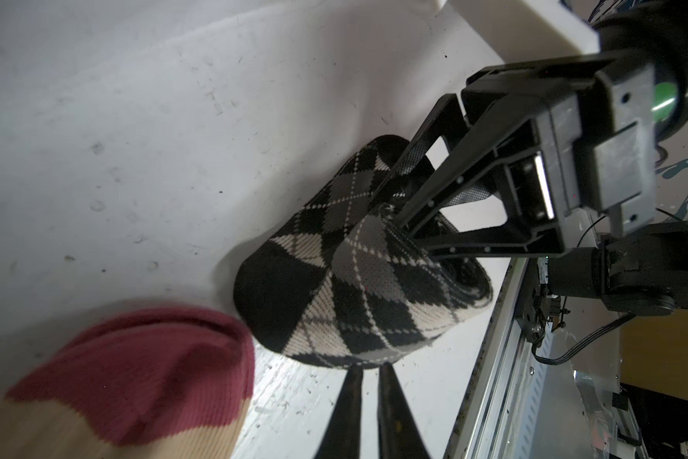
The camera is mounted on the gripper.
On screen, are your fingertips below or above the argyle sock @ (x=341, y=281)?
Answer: Below.
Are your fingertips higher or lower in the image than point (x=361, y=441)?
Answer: Higher.
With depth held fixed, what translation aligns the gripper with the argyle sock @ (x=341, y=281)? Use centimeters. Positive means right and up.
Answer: (-1.1, 1.7)
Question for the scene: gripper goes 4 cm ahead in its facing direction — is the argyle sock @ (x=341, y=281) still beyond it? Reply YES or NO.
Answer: NO.
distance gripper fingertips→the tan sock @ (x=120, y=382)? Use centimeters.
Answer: 8.6
